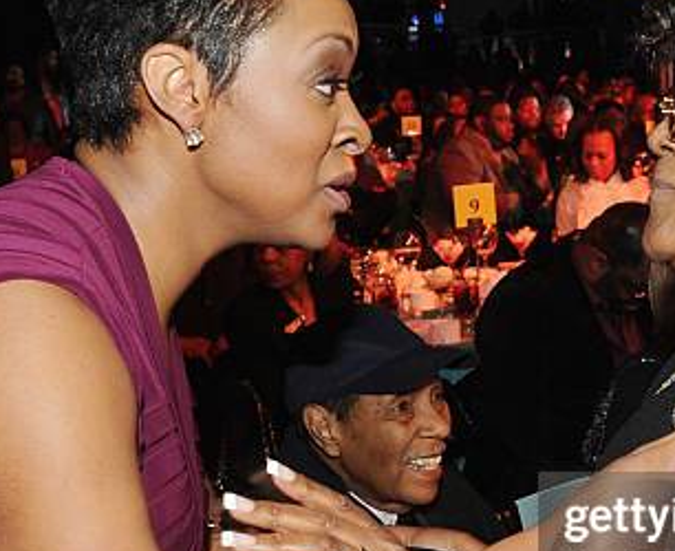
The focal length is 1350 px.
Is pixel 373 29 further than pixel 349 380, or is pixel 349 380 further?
pixel 373 29

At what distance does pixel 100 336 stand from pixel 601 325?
405 centimetres

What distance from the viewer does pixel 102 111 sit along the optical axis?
148 cm

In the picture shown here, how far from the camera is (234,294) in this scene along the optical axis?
625 cm

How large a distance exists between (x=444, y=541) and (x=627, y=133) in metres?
7.77

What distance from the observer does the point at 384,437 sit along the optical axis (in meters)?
3.48

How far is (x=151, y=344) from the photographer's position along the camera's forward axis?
137 cm

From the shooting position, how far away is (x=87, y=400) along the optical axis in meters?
1.16

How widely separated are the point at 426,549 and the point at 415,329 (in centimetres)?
425

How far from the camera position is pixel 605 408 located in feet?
12.1

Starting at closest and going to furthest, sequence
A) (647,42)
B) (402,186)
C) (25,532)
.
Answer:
1. (25,532)
2. (647,42)
3. (402,186)

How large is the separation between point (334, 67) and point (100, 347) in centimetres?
43

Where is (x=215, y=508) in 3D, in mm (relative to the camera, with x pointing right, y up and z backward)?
(-229, -435, -2526)

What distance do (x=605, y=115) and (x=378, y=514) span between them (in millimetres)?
6207

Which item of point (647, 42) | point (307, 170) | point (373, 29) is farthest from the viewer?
point (373, 29)

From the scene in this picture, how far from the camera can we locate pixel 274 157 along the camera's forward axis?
143cm

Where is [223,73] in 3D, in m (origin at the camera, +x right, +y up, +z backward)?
(-0.12, 0.21, -1.41)

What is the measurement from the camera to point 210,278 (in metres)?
6.32

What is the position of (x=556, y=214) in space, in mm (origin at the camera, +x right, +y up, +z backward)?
(1403, 388, -8626)

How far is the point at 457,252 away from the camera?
22.4 ft

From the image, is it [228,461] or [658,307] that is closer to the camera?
[658,307]

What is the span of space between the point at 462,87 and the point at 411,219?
992cm
